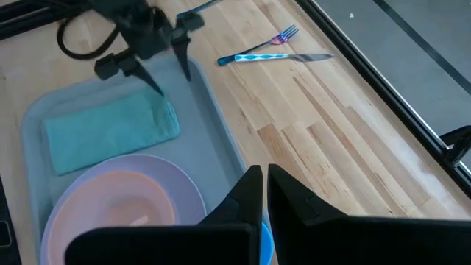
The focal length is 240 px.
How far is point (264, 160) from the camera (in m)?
0.452
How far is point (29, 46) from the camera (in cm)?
52.8
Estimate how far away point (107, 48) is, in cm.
53.2
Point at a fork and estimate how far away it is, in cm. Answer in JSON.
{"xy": [280, 39], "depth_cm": 55.9}
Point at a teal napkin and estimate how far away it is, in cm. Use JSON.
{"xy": [104, 132], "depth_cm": 45.5}
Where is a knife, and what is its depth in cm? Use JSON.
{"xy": [305, 58], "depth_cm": 54.1}
